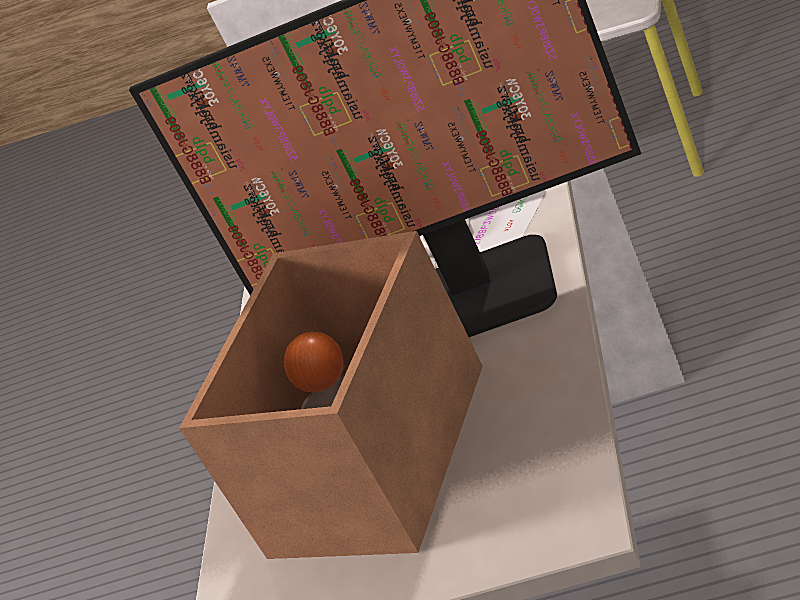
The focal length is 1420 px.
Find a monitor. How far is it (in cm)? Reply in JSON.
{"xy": [396, 134], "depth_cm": 175.3}
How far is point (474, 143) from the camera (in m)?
1.764
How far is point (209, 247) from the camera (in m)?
4.238
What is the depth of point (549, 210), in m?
1.994
